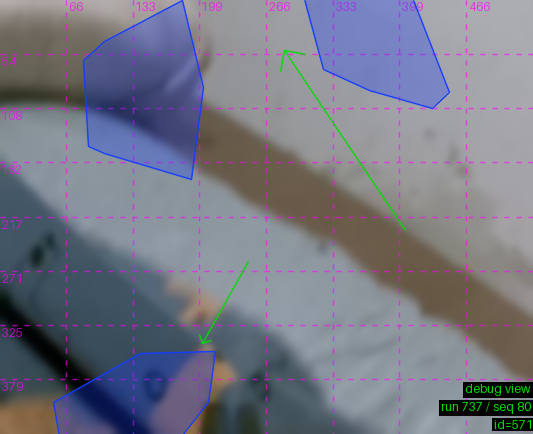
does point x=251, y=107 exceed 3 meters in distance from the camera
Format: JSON {"estimate": false}
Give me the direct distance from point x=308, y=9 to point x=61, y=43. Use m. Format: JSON {"estimate_m": 1.09}
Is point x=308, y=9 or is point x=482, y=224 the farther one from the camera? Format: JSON {"estimate": "point x=308, y=9"}
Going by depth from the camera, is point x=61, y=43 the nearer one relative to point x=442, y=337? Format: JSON {"estimate": false}
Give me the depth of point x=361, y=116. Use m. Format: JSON {"estimate_m": 1.49}
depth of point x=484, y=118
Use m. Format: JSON {"estimate_m": 1.30}
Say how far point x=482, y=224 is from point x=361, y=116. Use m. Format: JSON {"estimate_m": 0.44}
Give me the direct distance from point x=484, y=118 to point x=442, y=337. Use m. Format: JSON {"estimate_m": 0.95}
